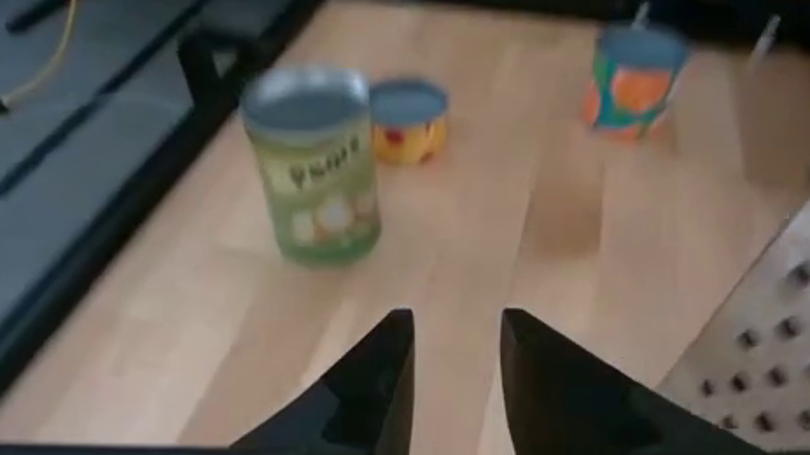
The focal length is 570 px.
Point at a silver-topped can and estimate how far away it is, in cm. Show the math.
Pixel: (305, 104)
Endpoints: (302, 68), (318, 263)
Size in pixels = sqrt((318 - 302)**2 + (263 - 68)**2) = 196 px
Actual size ~ 11.1 cm
Distance = focal length * actual size / size in pixels = 570 * 11.1 / 196 = 32.3 cm
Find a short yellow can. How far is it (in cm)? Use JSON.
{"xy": [406, 100], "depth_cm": 40.3}
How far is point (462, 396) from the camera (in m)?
0.282
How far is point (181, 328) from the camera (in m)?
0.313
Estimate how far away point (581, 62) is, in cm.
49.0
